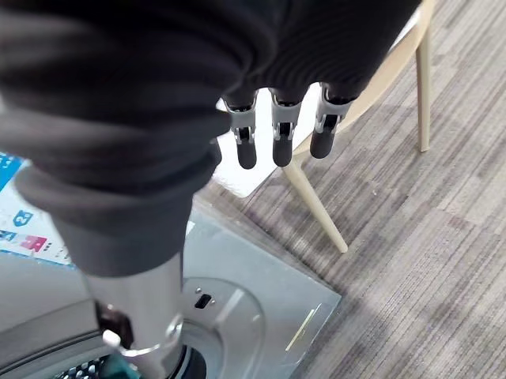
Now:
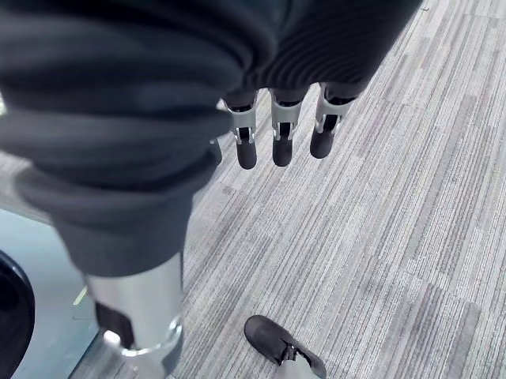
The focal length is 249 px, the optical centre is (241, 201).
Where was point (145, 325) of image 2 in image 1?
on the gripper
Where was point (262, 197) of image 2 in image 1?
out of view
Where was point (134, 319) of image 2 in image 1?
on the gripper
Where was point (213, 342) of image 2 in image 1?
out of view
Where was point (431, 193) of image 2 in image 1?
out of view
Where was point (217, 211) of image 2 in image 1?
[447, 253]
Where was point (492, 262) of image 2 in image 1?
out of view
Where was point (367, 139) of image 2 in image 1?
out of view
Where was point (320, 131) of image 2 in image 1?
on the gripper
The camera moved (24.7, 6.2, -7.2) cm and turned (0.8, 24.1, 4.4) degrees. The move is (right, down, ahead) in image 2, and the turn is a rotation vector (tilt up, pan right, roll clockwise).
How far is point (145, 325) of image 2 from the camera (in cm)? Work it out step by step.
Match in image 1: it moves with the camera, so can't triangulate
Depth by eye: about 6.8 cm
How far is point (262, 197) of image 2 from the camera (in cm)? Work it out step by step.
Match in image 1: out of view, so can't triangulate
Depth by eye: about 69.1 cm
